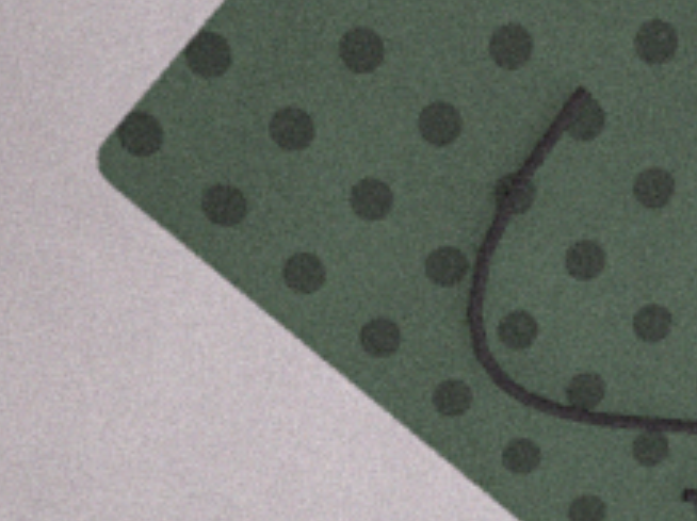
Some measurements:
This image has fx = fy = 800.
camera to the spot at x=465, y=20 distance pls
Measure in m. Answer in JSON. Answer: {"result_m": 0.34}
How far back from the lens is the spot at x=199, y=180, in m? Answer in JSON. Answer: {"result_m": 0.37}
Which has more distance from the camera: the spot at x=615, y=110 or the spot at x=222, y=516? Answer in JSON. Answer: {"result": "spot at x=222, y=516"}
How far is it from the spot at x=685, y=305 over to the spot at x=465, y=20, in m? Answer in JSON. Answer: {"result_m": 0.16}
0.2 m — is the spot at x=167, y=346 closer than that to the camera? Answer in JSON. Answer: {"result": false}
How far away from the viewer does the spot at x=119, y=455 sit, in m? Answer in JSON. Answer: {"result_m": 0.40}
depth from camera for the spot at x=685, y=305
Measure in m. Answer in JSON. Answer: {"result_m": 0.35}
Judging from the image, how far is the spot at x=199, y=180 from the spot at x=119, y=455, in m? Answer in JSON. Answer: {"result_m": 0.14}
